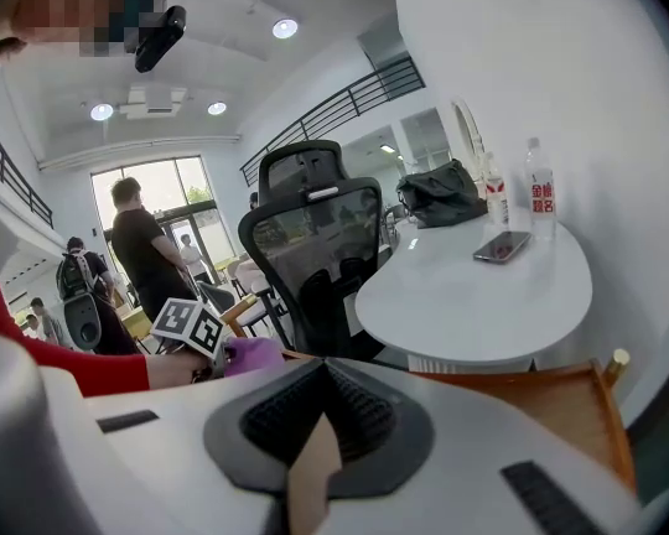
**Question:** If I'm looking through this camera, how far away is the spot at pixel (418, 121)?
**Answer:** The spot at pixel (418, 121) is at a depth of 295.5 cm.

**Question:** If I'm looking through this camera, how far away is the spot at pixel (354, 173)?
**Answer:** The spot at pixel (354, 173) is at a depth of 410.7 cm.

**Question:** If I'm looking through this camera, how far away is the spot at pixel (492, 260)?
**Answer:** The spot at pixel (492, 260) is at a depth of 29.5 cm.

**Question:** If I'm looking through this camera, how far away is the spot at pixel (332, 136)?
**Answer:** The spot at pixel (332, 136) is at a depth of 366.8 cm.

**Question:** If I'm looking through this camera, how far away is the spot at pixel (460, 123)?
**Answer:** The spot at pixel (460, 123) is at a depth of 118.1 cm.

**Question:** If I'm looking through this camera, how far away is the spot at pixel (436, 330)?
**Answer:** The spot at pixel (436, 330) is at a depth of 20.9 cm.

